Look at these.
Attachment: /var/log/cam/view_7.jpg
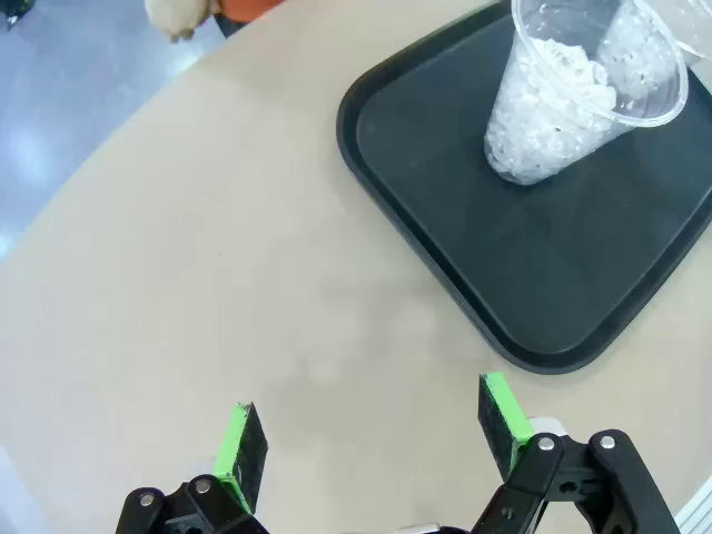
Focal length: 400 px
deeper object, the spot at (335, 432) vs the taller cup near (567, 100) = spot at (335, 432)
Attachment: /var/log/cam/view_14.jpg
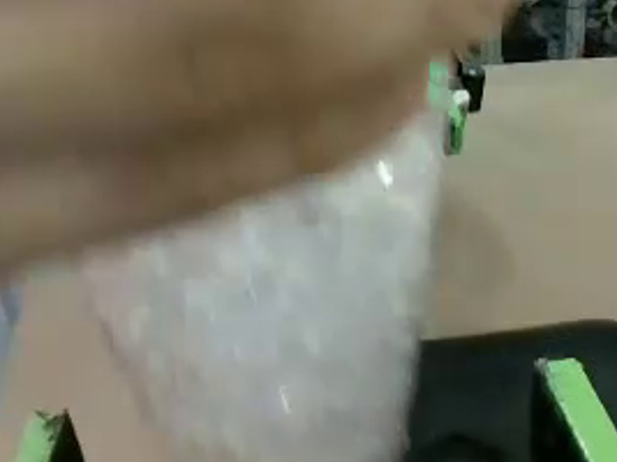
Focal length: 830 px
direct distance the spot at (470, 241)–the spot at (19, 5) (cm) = 51.0
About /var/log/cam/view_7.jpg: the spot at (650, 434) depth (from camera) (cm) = 26.3
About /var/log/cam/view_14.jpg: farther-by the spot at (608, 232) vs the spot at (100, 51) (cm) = 48.7
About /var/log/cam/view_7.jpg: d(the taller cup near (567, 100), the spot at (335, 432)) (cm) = 25.3
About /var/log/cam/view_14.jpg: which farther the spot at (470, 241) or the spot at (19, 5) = spot at (470, 241)
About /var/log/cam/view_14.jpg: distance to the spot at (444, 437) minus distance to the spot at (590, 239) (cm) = -13.5
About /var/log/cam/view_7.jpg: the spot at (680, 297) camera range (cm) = 27.0
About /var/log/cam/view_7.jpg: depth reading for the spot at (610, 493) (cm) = 8.0
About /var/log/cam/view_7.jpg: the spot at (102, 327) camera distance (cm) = 29.5
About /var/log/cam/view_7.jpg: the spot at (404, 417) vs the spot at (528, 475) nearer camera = spot at (528, 475)
